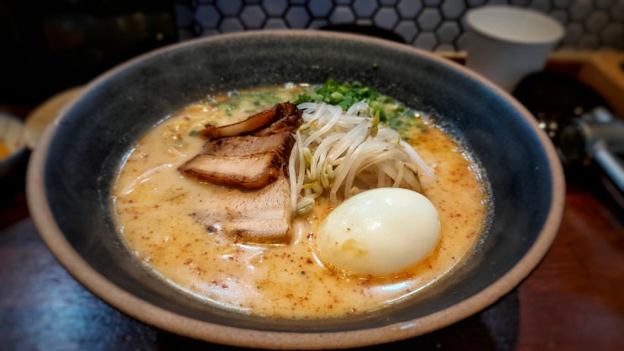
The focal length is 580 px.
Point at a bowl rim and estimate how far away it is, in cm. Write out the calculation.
Location: (270, 336)
Edges: (43, 239), (551, 243)
Apparent size = √((551 − 43)² + (243 − 239)²) = 508 px
Physical size ≈ 18.5 cm
Distance = focal length × physical size ÷ apparent size = 580 × 18.5 ÷ 508 = 21.1 cm
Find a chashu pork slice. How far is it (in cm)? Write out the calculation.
Location: (241, 160)
Edges: (180, 170), (290, 151)
Apparent size = √((290 − 180)² + (170 − 151)²) = 112 px
Physical size ≈ 5.9 cm
Distance = focal length × physical size ÷ apparent size = 580 × 5.9 ÷ 112 = 30.6 cm
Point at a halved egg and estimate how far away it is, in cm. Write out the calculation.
Location: (378, 232)
Edges: (316, 247), (438, 218)
Apparent size = √((438 − 316)² + (247 − 218)²) = 125 px
Physical size ≈ 5.6 cm
Distance = focal length × physical size ÷ apparent size = 580 × 5.6 ÷ 125 = 26.0 cm
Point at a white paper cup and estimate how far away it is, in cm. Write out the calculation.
Location: (509, 43)
Edges: (467, 49), (563, 34)
Apparent size = √((563 − 467)² + (49 − 34)²) = 97 px
Physical size ≈ 7.5 cm
Distance = focal length × physical size ÷ apparent size = 580 × 7.5 ÷ 97 = 44.8 cm
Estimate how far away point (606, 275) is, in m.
0.325
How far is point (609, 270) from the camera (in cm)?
32.8
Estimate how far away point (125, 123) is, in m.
0.329
